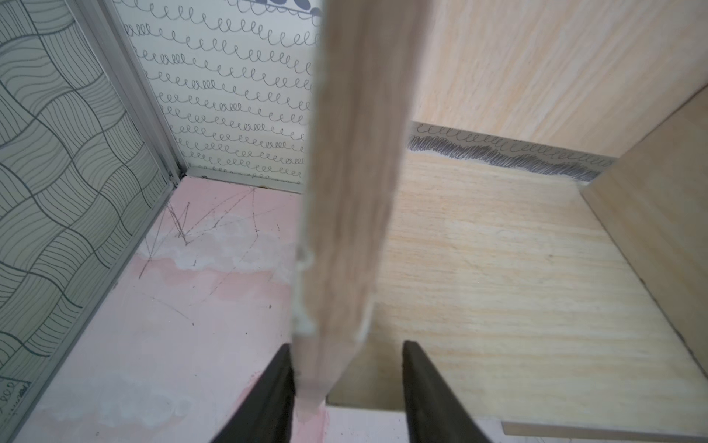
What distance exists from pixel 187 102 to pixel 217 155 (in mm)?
98

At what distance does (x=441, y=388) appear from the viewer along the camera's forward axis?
6.8cm

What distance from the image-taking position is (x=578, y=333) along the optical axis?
0.402 ft

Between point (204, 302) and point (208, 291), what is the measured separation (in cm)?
1.4

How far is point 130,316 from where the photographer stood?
0.318m

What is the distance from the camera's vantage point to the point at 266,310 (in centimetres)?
34.4

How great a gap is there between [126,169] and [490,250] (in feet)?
1.692

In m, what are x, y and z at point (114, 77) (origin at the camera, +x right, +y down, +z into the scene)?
(-0.333, -0.184, 0.347)

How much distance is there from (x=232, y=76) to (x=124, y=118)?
184mm

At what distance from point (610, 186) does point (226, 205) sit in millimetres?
476

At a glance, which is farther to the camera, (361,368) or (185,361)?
(185,361)

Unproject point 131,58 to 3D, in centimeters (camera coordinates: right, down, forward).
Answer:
(-30.5, -20.6, 34.3)

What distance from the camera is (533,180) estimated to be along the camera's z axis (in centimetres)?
18.3

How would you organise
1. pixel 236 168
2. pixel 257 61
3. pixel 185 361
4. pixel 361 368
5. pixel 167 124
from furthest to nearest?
pixel 236 168, pixel 167 124, pixel 257 61, pixel 185 361, pixel 361 368

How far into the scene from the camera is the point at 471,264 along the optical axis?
135 millimetres

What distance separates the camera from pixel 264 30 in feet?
1.046

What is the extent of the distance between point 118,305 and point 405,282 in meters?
0.394

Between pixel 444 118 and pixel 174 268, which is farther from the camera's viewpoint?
pixel 174 268

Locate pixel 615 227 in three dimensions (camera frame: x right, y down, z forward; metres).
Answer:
(0.172, 0.006, 0.161)

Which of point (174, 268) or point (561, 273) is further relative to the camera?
point (174, 268)

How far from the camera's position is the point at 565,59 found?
123 mm

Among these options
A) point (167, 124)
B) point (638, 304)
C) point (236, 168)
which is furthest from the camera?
point (236, 168)

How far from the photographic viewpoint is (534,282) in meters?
0.136
